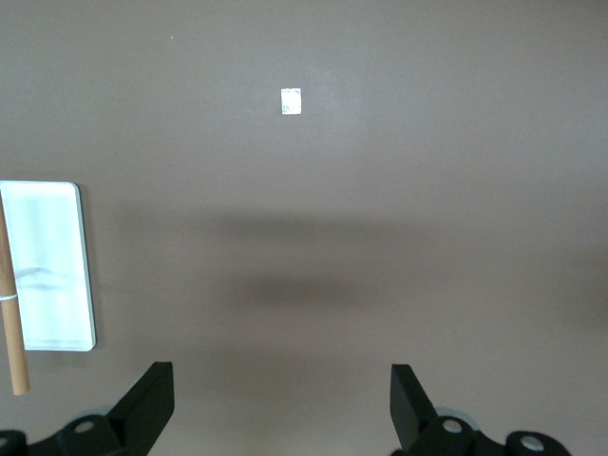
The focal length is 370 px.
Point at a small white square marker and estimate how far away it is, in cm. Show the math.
Location: (291, 101)
Opposite edges: (291, 88), (291, 114)
Span in pixels = 114 - 88 = 26 px
True span ≈ 3.1 cm
Distance from the camera = focal length × true span / span in pixels = 370 × 3.1 / 26 = 44.1 cm
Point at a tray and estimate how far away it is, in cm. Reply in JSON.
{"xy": [45, 266], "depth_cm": 49.8}
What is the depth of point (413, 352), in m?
0.53
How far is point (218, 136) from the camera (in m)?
0.47
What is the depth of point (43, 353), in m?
0.53
